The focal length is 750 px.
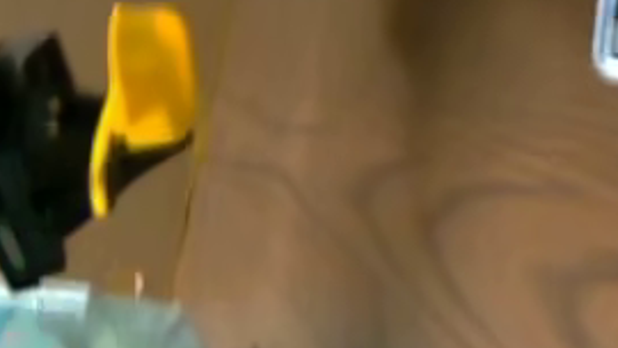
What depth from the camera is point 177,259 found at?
38.33 inches

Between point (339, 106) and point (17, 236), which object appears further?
point (339, 106)

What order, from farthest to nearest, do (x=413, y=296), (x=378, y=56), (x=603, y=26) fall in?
(x=378, y=56)
(x=413, y=296)
(x=603, y=26)

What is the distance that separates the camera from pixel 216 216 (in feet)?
2.693

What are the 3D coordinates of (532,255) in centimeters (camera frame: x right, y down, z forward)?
(9.5, 3.4, 31.5)

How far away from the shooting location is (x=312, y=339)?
523 millimetres

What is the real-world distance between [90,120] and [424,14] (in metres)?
0.204

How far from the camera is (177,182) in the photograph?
95.5cm

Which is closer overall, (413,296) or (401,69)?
(413,296)

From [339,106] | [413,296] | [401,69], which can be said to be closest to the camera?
[413,296]

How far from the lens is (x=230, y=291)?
72.9cm

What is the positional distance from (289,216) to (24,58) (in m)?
0.279

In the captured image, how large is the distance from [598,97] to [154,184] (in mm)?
726

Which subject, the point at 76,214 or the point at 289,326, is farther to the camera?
the point at 289,326

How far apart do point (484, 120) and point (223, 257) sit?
45.9 cm

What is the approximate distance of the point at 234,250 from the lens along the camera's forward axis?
0.733 metres

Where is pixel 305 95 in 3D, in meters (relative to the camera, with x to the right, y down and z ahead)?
(-0.003, -0.066, 0.613)

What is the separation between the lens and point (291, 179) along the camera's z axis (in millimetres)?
612

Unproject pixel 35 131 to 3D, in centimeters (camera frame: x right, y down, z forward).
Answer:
(-11.8, -1.9, 32.2)

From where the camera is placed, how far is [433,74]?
418mm

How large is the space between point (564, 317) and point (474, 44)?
0.152m

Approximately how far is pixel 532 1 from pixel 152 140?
0.606ft

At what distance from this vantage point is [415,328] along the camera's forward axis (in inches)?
15.58
